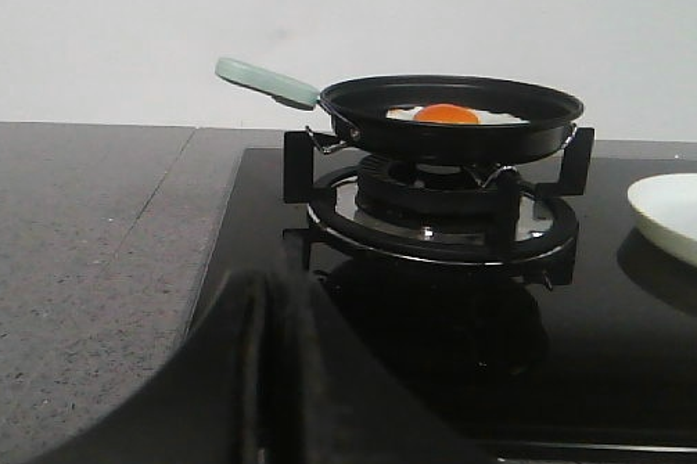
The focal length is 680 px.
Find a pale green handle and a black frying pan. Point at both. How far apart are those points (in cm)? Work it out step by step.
Pale green handle: at (293, 92), depth ≈ 38.9 cm
Black frying pan: at (391, 92), depth ≈ 51.7 cm
Gap across the image ≈ 7.9 cm
Depth gap = 51.7 - 38.9 = 12.8 cm
Total distance = √(gap across the image² + depth gap²) = √(7.9² + 12.8²) = 15.0 cm
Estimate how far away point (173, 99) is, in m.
0.738
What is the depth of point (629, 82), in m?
0.721
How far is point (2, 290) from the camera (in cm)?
37.0
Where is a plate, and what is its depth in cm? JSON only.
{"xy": [674, 205], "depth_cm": 47.8}
